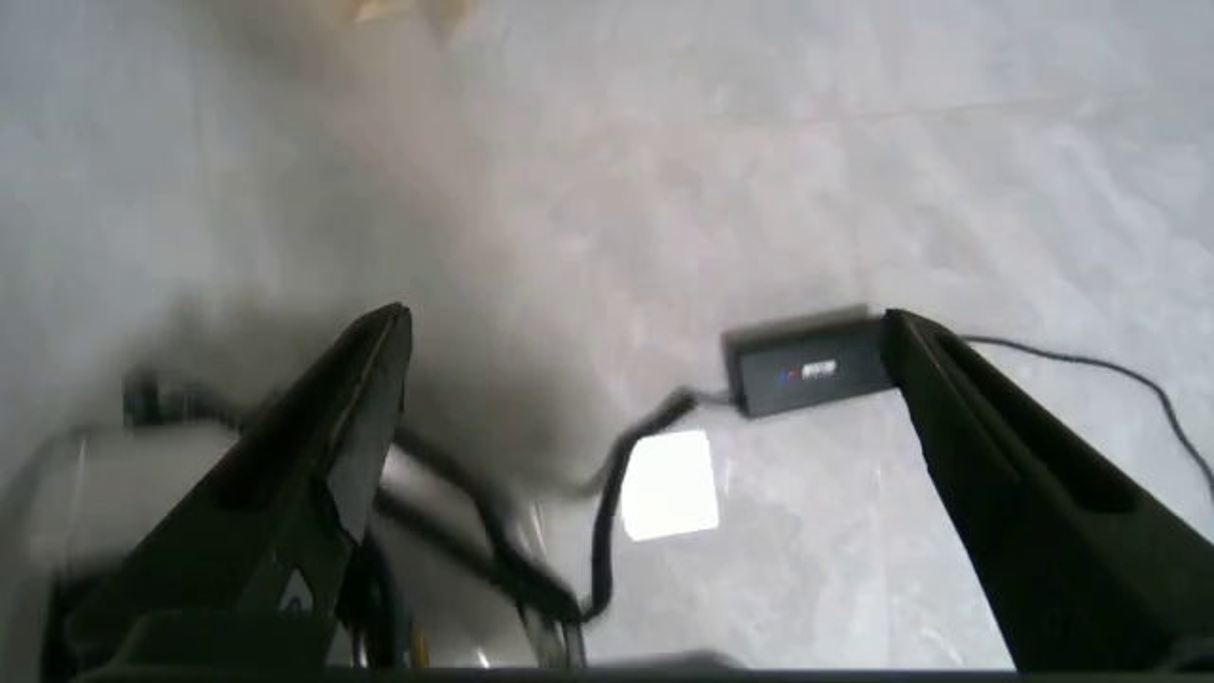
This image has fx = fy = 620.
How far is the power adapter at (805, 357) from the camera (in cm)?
79.5
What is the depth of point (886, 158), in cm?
79.6
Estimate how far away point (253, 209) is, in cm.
75.3
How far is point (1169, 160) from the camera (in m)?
0.834
